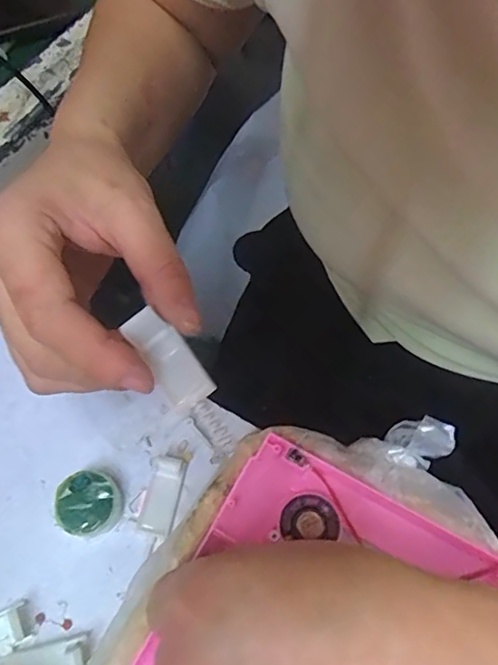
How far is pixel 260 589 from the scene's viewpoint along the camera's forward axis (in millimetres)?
165

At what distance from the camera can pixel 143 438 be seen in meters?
0.310

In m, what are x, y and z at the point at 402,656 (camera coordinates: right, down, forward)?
(0.044, 0.092, 0.151)

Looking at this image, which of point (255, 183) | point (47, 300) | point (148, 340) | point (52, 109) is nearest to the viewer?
point (47, 300)

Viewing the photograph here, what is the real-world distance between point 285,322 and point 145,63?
287 millimetres

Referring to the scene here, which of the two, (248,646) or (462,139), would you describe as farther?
(462,139)

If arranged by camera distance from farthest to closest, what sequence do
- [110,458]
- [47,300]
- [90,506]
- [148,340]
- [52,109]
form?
[52,109] → [110,458] → [90,506] → [148,340] → [47,300]

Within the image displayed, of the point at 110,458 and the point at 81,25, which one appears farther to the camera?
the point at 81,25

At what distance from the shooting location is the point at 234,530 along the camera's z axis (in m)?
0.258

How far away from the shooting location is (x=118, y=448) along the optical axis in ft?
1.008

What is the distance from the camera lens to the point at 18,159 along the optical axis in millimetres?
419

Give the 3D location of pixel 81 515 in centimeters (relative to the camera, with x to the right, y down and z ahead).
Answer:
(-8.8, 9.5, 27.6)

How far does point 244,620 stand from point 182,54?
1.061 ft

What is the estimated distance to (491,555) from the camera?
0.810 feet

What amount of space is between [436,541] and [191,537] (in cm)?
11.7

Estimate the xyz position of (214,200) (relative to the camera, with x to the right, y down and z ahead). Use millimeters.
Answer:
(-54, -205, 822)

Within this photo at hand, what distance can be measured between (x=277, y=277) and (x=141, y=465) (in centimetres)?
27.8

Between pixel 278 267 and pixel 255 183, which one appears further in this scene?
pixel 255 183

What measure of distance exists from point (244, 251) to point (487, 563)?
1.157 feet

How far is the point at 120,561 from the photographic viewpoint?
0.919ft

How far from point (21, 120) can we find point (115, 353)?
1.027ft

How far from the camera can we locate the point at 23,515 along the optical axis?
11.45 inches

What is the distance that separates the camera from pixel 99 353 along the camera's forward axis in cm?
18.6
